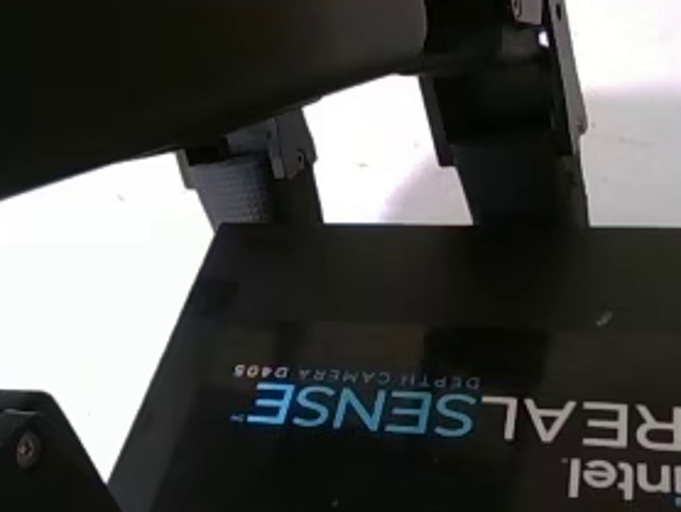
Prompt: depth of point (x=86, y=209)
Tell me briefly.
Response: The range from the camera to point (x=86, y=209) is 0.261 metres.

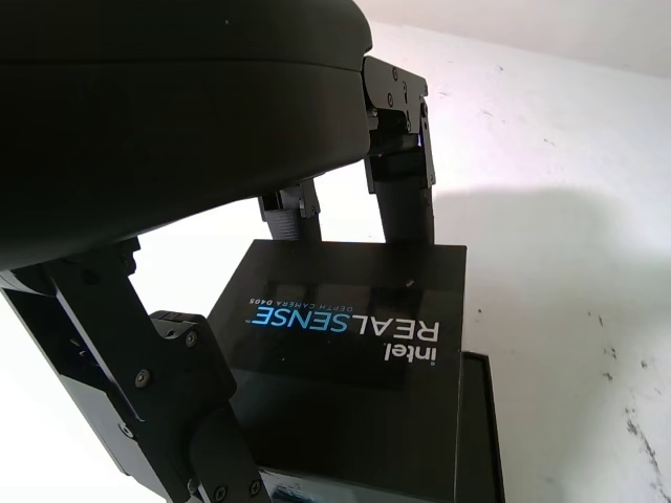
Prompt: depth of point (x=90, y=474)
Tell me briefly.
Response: The range from the camera to point (x=90, y=474) is 0.185 metres.

